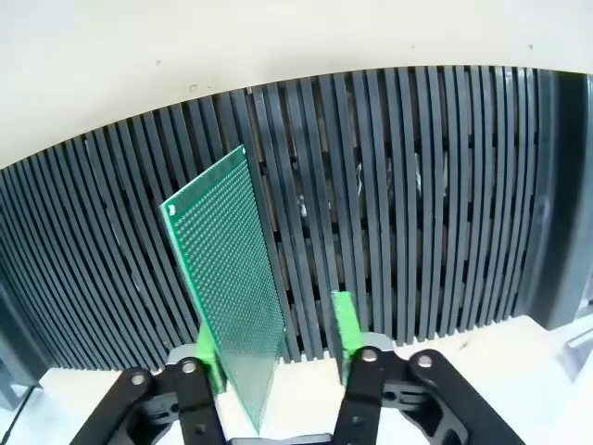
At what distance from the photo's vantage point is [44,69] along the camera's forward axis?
6.00 inches

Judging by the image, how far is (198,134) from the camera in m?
0.156

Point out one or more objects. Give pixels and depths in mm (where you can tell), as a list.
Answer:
- black slotted rack (417, 185): 172 mm
- green BCB (224, 269)

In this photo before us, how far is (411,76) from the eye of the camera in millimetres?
148

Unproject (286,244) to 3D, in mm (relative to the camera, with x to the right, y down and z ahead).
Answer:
(-6, 8, 182)

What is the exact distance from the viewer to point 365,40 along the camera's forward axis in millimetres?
157

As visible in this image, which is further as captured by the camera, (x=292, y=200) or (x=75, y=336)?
(x=75, y=336)

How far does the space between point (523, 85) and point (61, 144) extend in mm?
262

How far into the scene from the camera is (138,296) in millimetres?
199

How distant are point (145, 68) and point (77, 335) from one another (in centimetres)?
20.1

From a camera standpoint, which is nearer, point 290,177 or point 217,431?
point 217,431

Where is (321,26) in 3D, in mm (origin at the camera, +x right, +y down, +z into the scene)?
(12, -106, 154)

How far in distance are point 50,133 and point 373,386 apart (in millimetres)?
227

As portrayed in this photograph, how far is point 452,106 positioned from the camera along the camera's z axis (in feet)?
0.492

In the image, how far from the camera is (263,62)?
0.162m

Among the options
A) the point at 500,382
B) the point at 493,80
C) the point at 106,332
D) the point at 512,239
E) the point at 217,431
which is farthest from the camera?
the point at 500,382

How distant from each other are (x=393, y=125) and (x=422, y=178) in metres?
0.033

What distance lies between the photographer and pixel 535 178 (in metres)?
0.165
